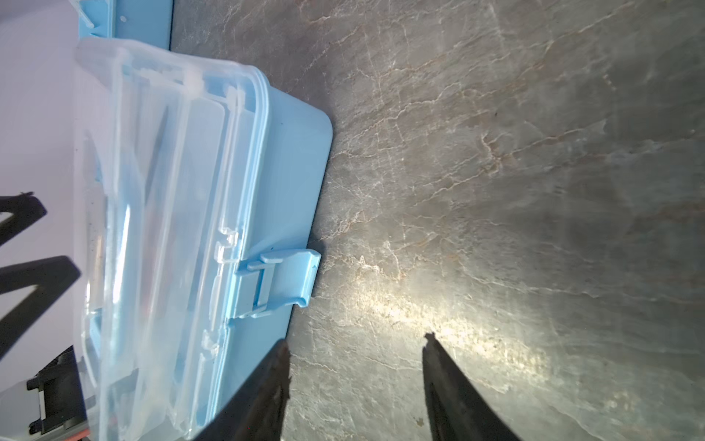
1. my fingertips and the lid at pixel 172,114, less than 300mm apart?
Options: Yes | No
Yes
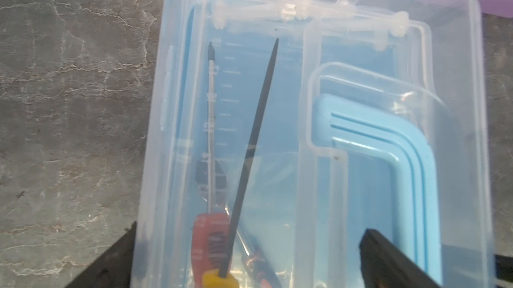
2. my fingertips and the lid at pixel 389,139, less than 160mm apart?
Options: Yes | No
Yes
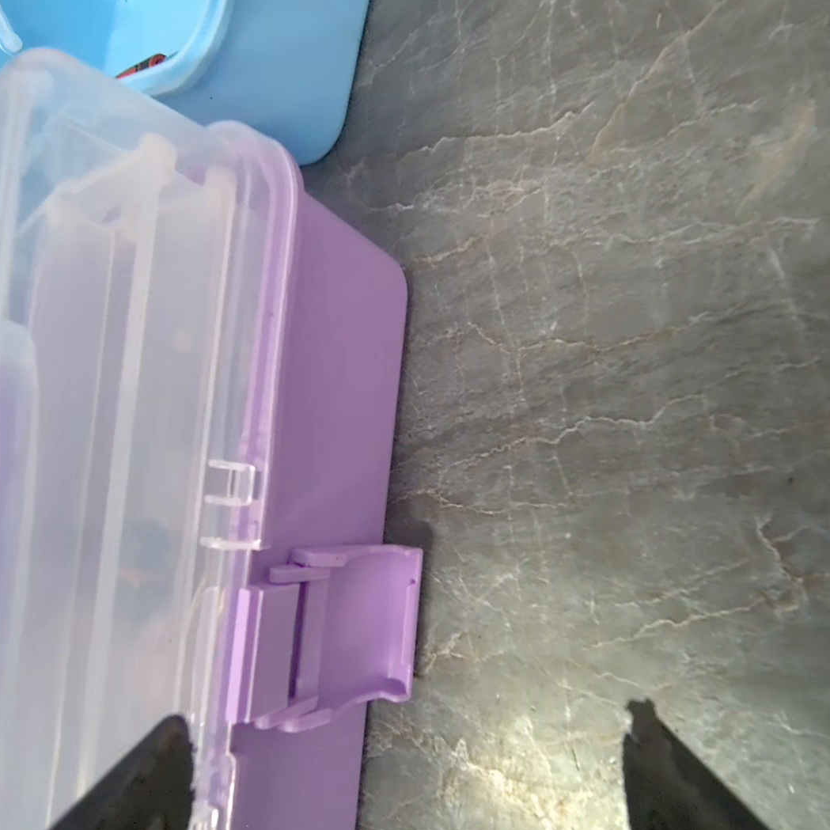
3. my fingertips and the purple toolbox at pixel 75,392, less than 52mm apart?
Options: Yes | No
No
